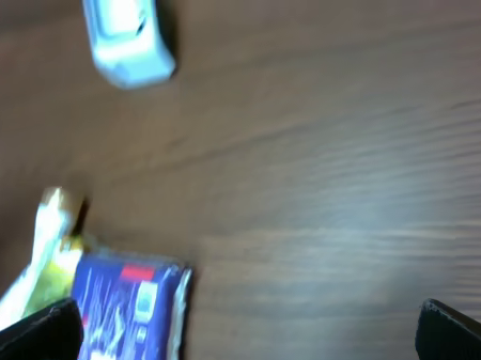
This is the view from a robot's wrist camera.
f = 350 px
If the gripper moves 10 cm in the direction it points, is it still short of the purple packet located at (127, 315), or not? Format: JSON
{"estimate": true}
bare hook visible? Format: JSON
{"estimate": false}
